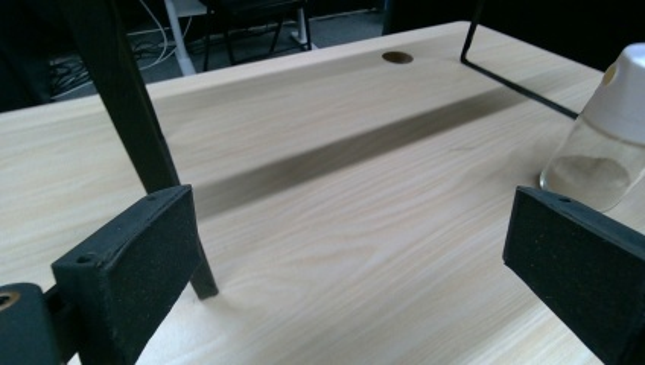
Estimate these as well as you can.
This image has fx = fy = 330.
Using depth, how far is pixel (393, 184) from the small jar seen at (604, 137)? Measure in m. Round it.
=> about 0.15 m
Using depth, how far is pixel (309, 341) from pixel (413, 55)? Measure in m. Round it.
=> about 0.45 m
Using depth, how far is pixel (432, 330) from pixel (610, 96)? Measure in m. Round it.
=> about 0.19 m
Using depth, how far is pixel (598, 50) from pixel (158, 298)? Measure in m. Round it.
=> about 0.81 m
